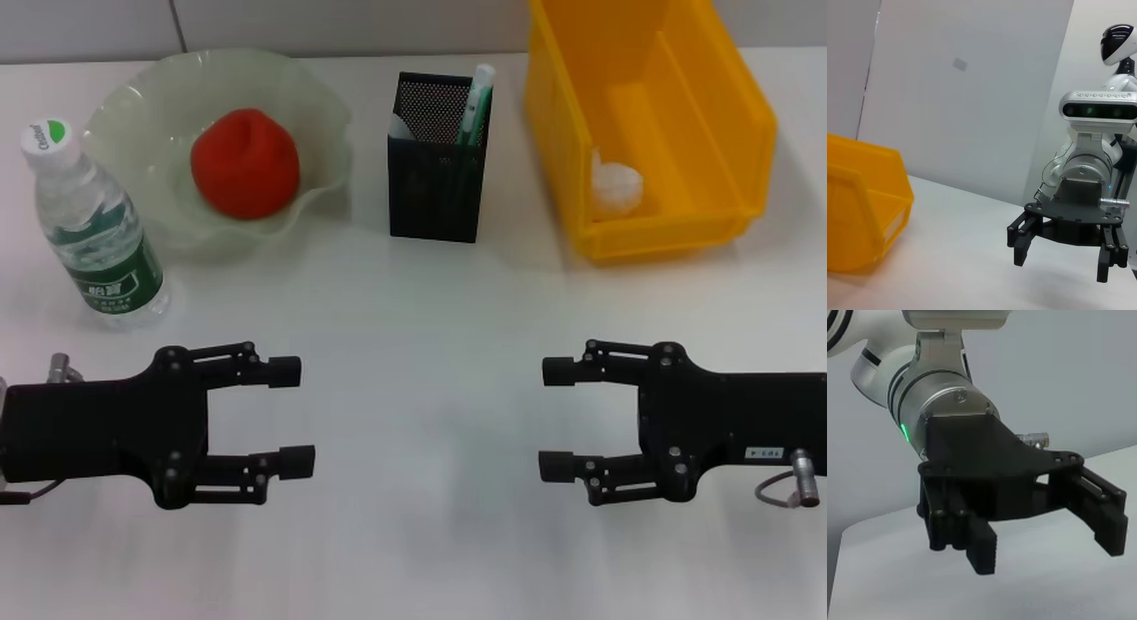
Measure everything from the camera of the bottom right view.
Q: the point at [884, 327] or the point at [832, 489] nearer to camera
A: the point at [884, 327]
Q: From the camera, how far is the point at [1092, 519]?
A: approximately 35.6 cm
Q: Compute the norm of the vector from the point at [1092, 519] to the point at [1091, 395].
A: approximately 55.2 cm
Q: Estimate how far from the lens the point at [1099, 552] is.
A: approximately 59.9 cm
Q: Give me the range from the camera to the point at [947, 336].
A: approximately 45.6 cm
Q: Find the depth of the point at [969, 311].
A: approximately 41.3 cm
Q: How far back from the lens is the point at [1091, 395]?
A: approximately 88.8 cm
